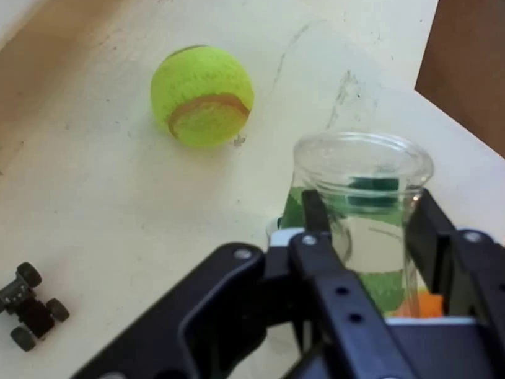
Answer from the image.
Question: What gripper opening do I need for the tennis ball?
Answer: 2.3 inches

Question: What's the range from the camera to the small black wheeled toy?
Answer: 8.8 inches

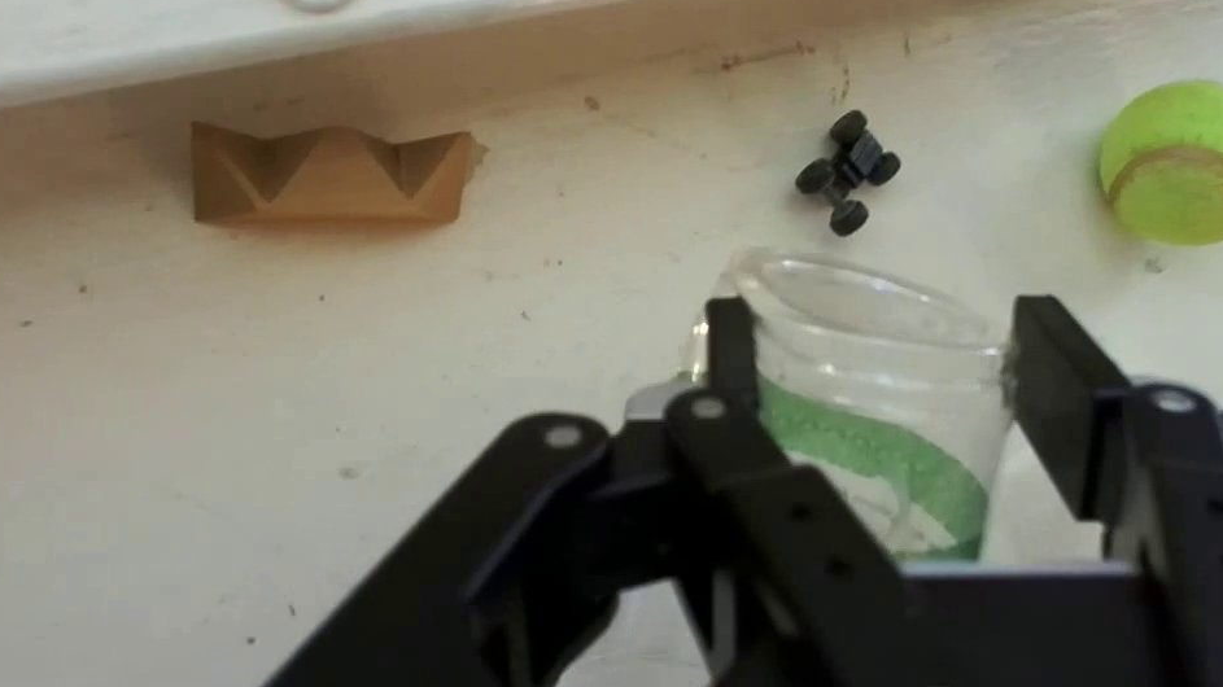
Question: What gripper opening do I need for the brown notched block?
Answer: 0.9 inches

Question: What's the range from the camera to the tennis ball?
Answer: 13.3 inches

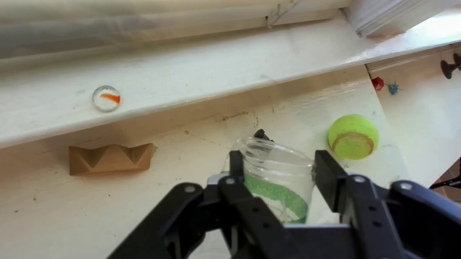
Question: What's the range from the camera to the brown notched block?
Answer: 8.8 inches

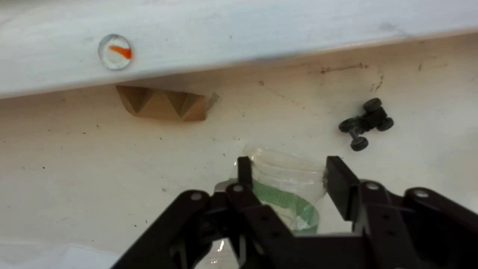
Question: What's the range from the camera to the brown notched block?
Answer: 7.9 inches

